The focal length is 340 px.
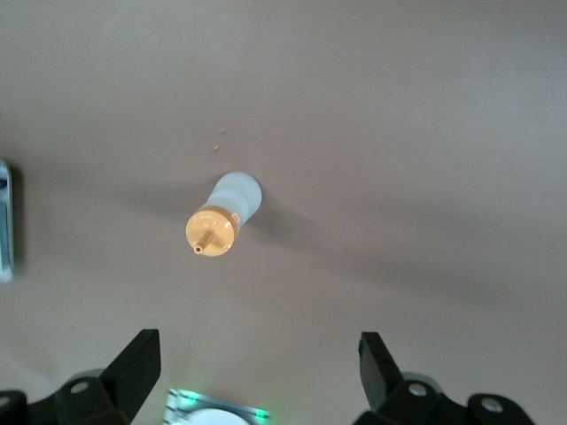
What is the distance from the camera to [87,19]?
452 millimetres

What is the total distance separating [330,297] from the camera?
0.556 meters

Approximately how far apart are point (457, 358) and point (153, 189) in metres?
0.569

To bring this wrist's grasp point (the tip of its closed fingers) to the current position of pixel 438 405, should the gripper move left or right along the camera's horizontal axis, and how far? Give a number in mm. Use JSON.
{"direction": "right", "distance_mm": 56}

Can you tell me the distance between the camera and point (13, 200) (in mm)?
544

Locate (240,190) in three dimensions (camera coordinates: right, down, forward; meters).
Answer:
(-0.059, -0.030, 0.449)

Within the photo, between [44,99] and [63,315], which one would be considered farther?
[63,315]

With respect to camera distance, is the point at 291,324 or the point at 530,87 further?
the point at 291,324

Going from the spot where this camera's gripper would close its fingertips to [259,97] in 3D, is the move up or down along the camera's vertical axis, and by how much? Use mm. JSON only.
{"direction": "up", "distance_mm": 218}

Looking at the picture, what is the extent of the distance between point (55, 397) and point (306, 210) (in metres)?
0.427

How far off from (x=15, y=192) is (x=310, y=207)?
18.43 inches

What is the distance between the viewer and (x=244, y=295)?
568mm

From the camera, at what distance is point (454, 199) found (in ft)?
1.608

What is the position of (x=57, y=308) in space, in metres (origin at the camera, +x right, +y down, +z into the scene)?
(-0.409, 0.169, 0.607)

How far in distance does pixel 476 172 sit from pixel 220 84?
1.227ft

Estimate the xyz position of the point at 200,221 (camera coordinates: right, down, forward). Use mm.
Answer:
(-89, 8, 360)

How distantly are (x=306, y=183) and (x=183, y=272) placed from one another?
250 mm

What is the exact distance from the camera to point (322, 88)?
0.456 meters

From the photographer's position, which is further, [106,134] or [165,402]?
[165,402]

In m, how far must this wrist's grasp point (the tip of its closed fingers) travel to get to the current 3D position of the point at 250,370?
0.510

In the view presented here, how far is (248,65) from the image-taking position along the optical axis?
1.489 ft

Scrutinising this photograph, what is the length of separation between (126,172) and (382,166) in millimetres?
378

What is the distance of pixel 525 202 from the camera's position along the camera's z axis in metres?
0.483

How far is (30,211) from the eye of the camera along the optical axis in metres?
0.549

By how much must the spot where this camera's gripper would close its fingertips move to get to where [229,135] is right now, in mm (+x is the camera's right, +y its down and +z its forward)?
(-70, -170, 322)

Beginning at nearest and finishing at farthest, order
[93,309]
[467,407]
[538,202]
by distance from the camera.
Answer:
1. [467,407]
2. [538,202]
3. [93,309]

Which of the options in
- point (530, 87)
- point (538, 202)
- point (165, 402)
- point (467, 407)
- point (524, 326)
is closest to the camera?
point (467, 407)
